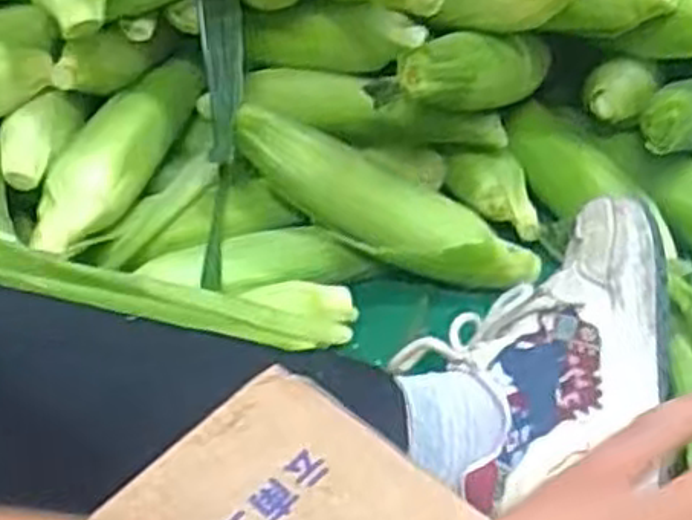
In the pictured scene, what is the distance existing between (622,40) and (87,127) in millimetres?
402

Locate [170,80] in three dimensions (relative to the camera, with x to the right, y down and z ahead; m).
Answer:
(-0.139, -0.142, 0.784)

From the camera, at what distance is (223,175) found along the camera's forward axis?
73.8cm

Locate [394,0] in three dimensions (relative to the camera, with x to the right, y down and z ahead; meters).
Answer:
(0.030, -0.159, 0.608)

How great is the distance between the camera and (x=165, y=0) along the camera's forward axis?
0.72 meters

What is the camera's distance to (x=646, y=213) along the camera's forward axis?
0.64 meters

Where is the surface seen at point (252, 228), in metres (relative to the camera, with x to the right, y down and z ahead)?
(-0.069, -0.023, 0.735)

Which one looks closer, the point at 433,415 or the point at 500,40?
the point at 433,415

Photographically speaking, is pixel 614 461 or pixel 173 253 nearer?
pixel 614 461

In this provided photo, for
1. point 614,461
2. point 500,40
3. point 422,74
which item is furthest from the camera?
point 500,40

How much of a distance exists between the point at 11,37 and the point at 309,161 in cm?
24.1

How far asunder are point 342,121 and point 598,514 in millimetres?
515

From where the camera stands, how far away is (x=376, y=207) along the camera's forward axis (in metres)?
0.69

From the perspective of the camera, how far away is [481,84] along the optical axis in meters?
0.69

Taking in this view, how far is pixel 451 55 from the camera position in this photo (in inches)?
26.19

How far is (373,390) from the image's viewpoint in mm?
598

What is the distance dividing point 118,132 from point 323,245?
0.559 ft

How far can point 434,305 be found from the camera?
0.76 meters

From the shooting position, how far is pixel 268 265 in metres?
0.71

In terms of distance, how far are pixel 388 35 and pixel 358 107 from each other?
6.1cm

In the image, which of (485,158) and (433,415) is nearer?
(433,415)

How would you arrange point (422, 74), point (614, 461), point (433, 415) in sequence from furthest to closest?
point (422, 74) → point (433, 415) → point (614, 461)

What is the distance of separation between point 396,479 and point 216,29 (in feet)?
1.31
